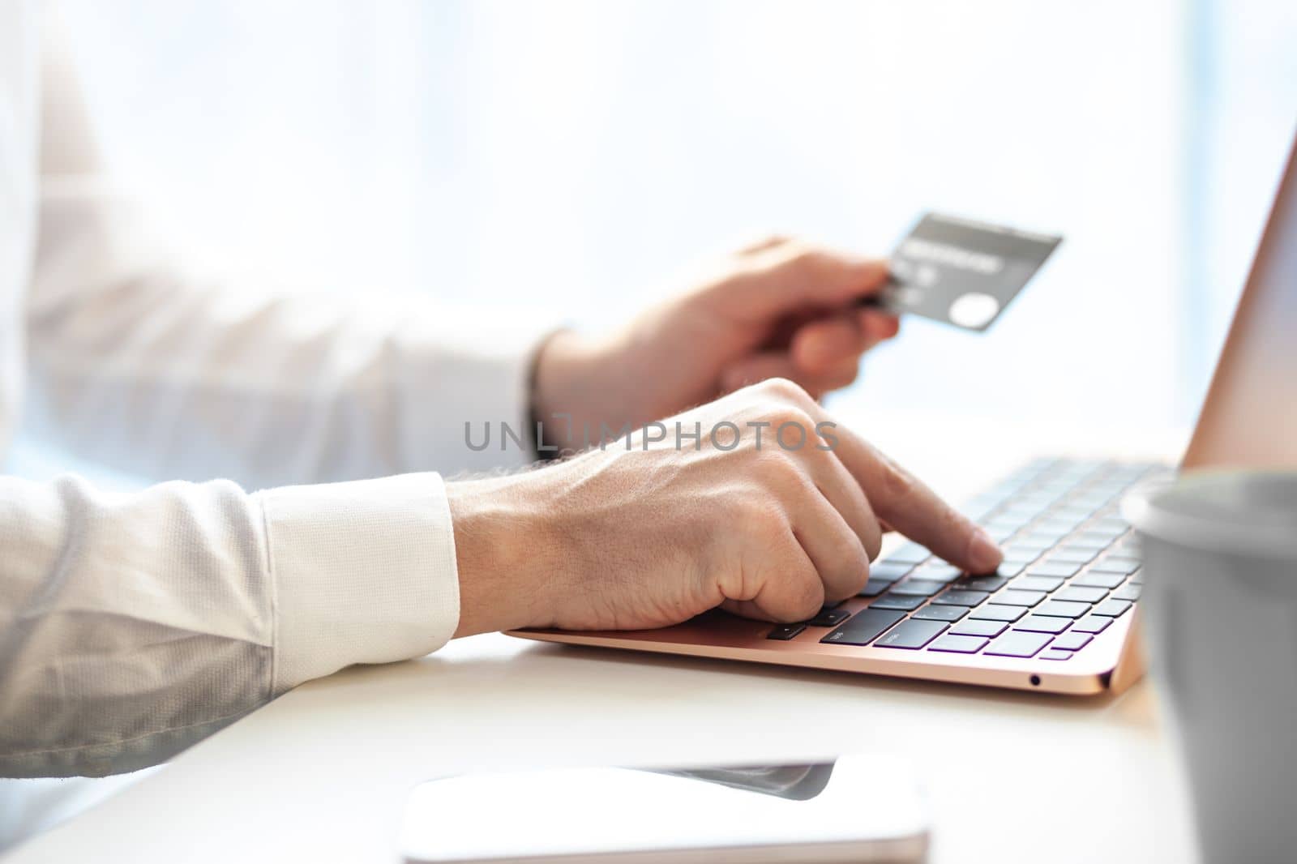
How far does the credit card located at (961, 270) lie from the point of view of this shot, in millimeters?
741 millimeters.
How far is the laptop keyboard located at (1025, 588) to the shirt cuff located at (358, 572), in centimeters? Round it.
21 centimeters.
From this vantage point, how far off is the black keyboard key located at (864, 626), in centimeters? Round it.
55 centimeters.
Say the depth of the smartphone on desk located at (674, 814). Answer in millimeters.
442 millimeters.
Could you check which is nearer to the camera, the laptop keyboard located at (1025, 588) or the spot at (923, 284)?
The laptop keyboard located at (1025, 588).
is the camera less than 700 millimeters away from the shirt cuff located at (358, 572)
Yes.
